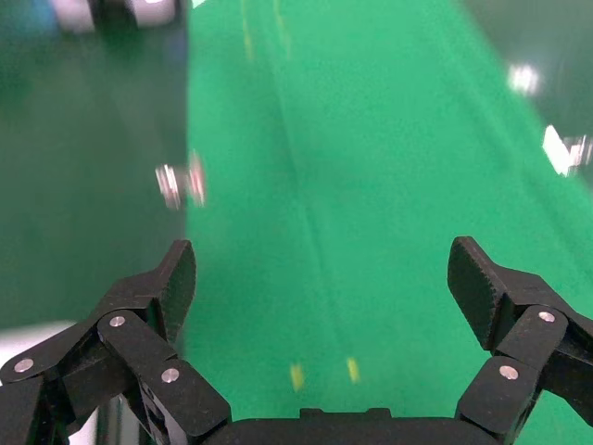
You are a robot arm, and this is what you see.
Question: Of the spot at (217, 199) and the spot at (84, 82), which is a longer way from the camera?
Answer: The spot at (84, 82)

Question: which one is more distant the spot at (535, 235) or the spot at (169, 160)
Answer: The spot at (169, 160)

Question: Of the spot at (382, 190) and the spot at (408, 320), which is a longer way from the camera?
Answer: The spot at (382, 190)

